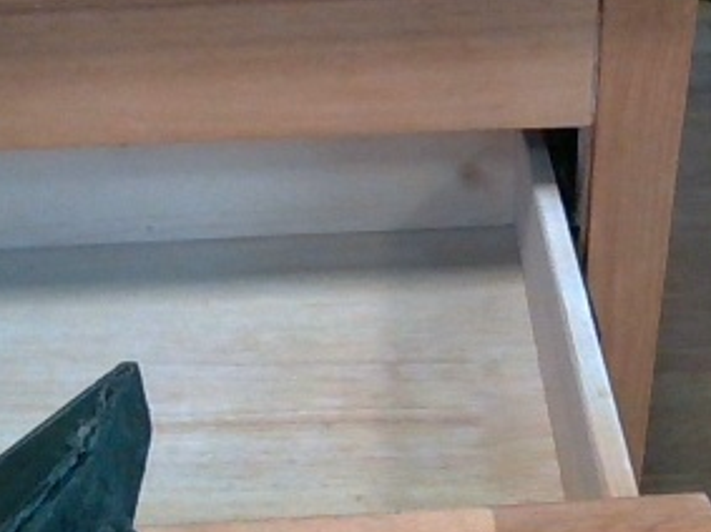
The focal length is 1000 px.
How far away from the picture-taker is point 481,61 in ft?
1.249

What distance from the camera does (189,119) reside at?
0.400 m

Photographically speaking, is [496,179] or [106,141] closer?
[106,141]

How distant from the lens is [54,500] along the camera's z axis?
87mm

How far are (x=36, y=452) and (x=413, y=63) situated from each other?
12.23 inches

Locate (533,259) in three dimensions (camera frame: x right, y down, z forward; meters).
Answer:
(0.080, -0.003, 0.445)

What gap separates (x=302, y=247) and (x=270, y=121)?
0.128 meters

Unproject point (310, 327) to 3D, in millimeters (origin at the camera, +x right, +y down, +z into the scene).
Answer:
(-20, 28, 472)

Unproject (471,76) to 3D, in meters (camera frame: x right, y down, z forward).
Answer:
(0.045, -0.074, 0.385)

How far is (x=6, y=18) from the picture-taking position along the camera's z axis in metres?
0.375

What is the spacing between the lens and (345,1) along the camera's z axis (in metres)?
0.367

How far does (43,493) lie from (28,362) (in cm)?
40.0

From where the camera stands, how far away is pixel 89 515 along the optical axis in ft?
0.305

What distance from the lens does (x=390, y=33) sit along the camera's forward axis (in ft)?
1.228

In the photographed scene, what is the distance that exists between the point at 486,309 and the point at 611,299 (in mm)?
59

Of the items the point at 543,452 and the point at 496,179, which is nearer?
the point at 543,452

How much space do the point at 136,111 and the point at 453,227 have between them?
18.9 cm

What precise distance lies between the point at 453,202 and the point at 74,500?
1.421 feet

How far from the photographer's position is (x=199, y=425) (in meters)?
0.429

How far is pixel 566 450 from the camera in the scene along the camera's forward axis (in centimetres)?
36.6
